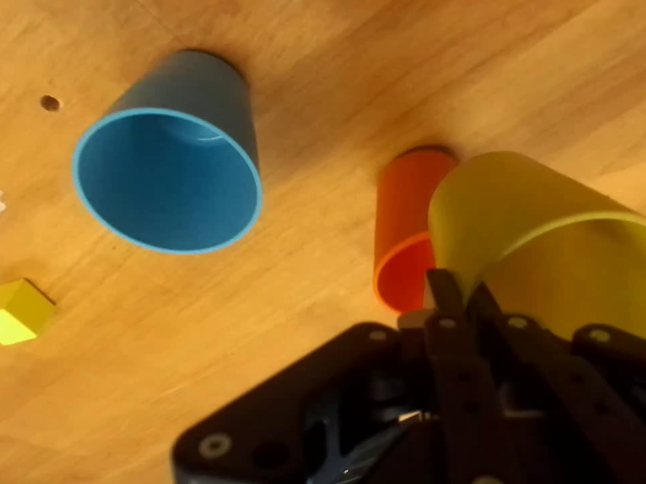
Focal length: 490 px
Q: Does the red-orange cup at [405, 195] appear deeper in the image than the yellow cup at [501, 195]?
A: Yes.
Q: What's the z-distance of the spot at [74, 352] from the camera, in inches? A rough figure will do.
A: Approximately 17 inches.
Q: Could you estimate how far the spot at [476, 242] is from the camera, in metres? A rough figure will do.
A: Approximately 0.16 metres.
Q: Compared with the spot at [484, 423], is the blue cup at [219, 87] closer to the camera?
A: No.
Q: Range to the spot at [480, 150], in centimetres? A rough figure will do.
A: Approximately 31 centimetres.
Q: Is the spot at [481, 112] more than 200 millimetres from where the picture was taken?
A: Yes.
